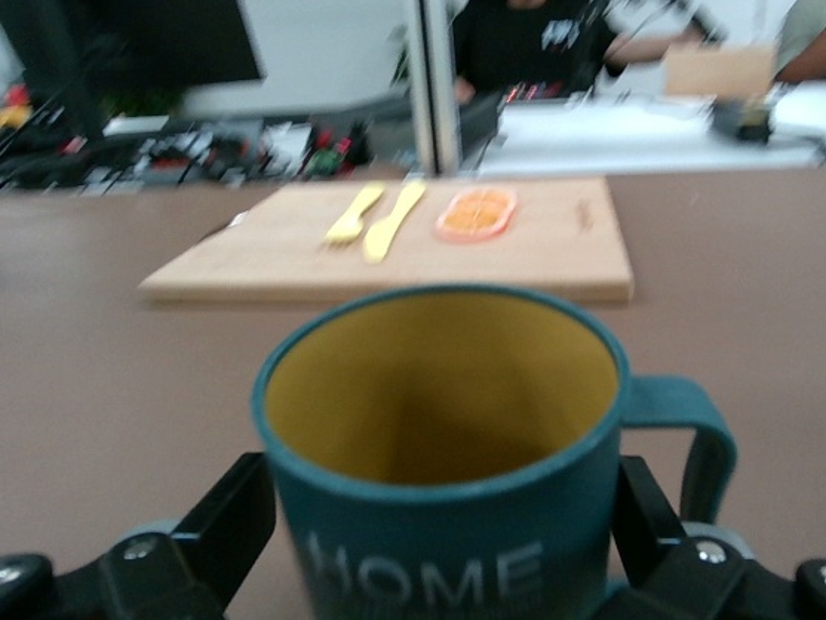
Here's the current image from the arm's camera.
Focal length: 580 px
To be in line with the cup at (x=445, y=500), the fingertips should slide 5 mm right.
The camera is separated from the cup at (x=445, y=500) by 93 mm.
